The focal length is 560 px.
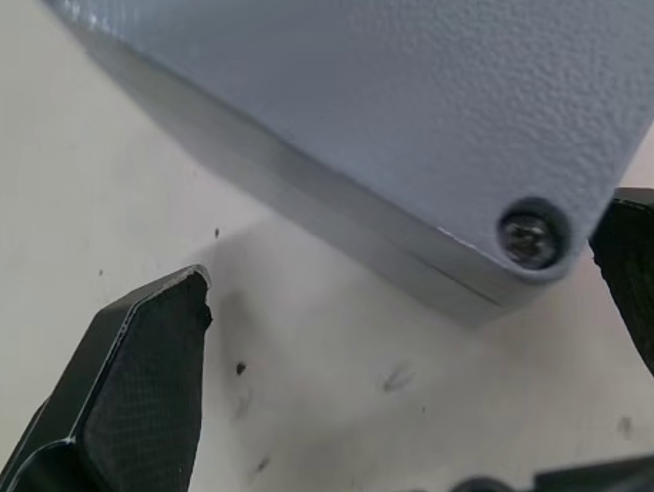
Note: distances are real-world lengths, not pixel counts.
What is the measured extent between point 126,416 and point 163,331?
1.6 centimetres

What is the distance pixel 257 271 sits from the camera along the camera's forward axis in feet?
0.366

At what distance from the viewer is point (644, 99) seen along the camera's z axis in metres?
0.059

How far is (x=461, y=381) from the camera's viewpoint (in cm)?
10.1

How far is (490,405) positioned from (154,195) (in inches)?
2.99

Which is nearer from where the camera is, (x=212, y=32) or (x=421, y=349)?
(x=212, y=32)

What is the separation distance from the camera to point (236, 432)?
105mm

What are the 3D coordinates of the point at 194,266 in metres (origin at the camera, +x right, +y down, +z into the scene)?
(-0.025, 0.004, 0.106)

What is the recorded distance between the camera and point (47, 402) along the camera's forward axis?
69 mm

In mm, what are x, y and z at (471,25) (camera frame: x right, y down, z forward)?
(16, -25, 62)

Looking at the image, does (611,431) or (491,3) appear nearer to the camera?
(491,3)

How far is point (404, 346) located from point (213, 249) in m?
0.042

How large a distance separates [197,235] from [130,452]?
0.050m

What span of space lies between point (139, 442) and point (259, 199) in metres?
0.053

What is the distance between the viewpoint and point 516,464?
0.097 m

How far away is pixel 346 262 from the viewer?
11.0 centimetres

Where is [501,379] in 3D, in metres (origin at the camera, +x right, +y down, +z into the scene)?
(0.031, 0.024, 0.100)

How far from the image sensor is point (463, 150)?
2.37 inches

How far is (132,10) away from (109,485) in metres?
0.059

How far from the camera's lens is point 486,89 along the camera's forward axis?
0.061m

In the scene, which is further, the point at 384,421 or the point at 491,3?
the point at 384,421
